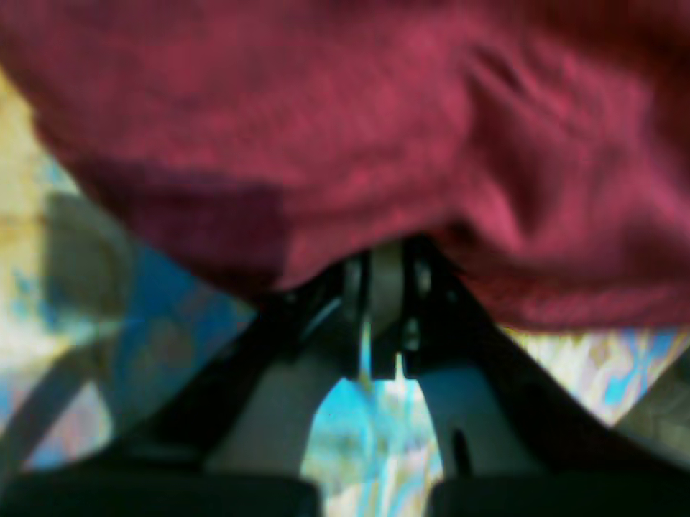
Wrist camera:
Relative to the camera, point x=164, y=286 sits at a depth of 0.095 m.
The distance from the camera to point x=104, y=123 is 0.082 m.
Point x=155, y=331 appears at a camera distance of 0.096 m.
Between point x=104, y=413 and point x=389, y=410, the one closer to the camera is point x=104, y=413.
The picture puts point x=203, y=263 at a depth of 0.095 m.
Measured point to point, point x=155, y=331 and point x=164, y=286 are 0.011 m apart.
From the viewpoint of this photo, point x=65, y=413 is 0.092 m away.
